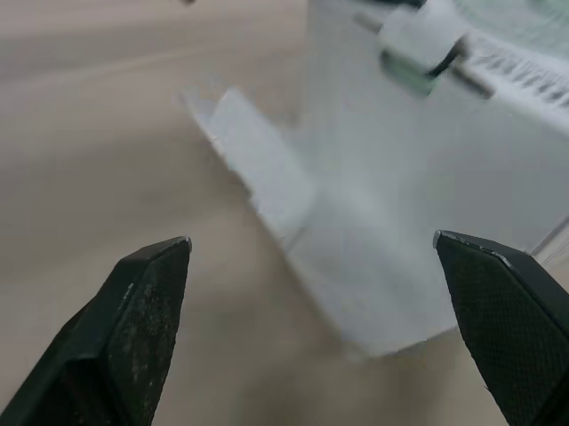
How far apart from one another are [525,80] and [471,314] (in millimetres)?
77

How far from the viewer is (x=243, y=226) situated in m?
0.156

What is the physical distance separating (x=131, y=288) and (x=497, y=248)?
77 mm

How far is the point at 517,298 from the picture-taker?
0.066m

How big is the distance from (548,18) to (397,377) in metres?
0.145

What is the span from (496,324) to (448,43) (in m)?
0.091

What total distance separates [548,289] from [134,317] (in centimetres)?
7.6

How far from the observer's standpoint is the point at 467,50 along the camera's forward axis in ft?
0.379

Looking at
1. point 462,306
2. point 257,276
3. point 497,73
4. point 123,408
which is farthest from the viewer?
point 257,276

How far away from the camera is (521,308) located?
65 mm

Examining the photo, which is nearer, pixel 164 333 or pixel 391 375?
pixel 164 333

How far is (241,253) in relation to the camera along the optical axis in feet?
0.473

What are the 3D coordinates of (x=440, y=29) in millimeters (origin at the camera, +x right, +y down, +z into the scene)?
(52, -63, 116)

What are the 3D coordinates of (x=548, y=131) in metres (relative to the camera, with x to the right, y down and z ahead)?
(0.072, -0.023, 0.094)

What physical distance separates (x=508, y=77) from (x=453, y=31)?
0.080 ft

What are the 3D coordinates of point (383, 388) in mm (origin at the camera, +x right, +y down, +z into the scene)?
(28, 50, 101)

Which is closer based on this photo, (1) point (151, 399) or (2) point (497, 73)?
(1) point (151, 399)

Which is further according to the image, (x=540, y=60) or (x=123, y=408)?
(x=540, y=60)

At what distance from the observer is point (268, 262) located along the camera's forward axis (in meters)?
0.142

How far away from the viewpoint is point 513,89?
0.105m

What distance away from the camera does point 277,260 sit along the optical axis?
0.470ft

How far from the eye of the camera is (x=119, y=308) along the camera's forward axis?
60 millimetres

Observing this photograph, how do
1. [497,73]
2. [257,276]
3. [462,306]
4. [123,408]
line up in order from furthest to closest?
1. [257,276]
2. [497,73]
3. [462,306]
4. [123,408]
